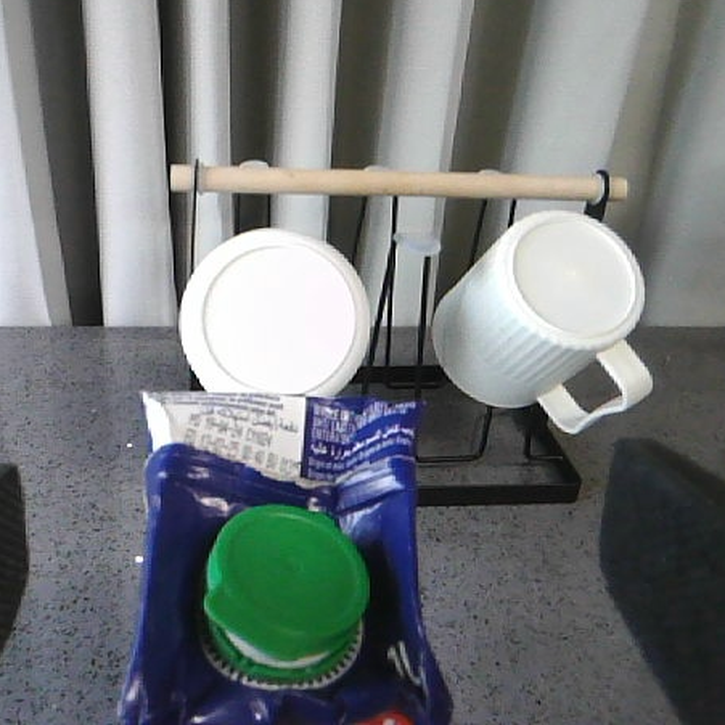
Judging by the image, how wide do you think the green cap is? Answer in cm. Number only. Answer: 3.0
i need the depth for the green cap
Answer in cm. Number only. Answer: 14.4
